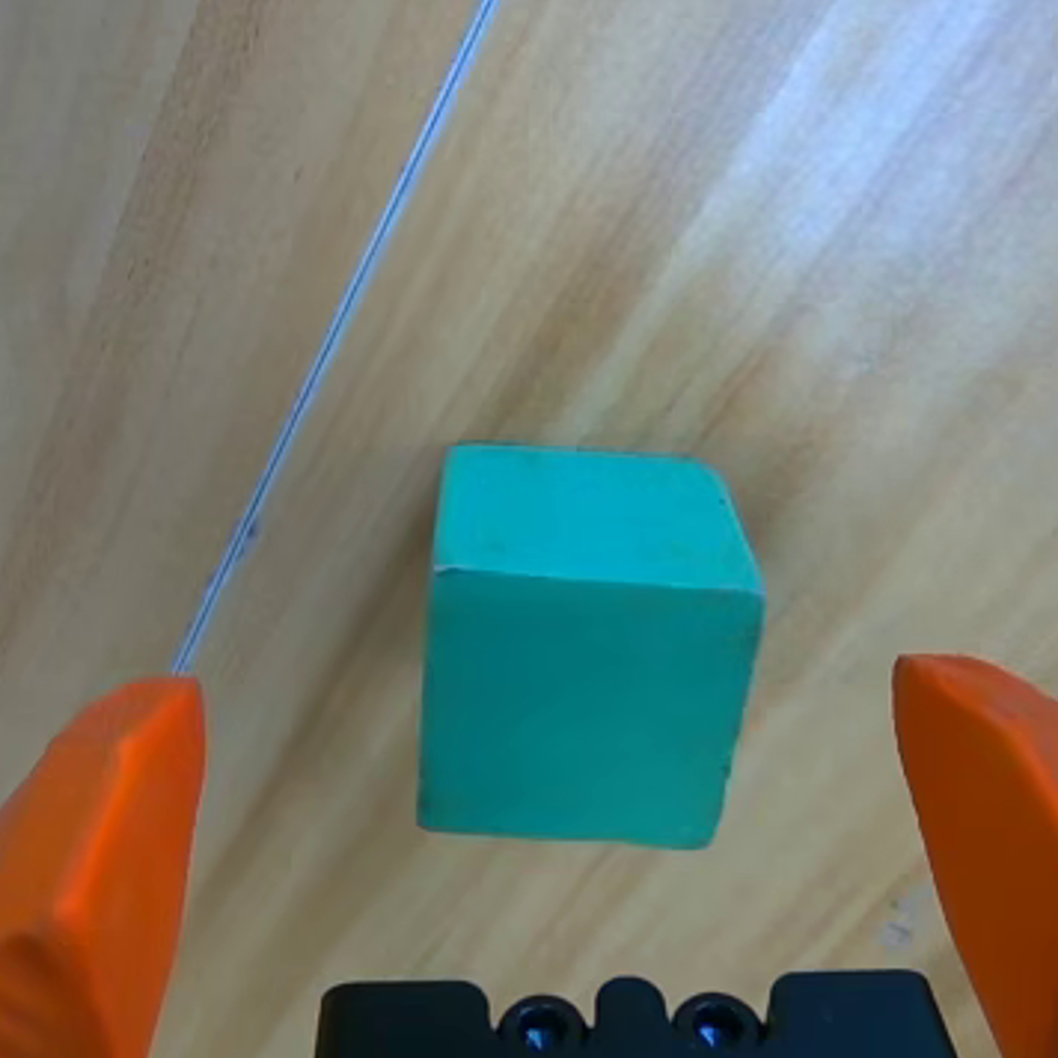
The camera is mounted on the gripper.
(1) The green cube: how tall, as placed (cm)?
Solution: 4.1
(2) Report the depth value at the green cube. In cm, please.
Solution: 14.1
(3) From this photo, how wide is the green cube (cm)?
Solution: 3.9
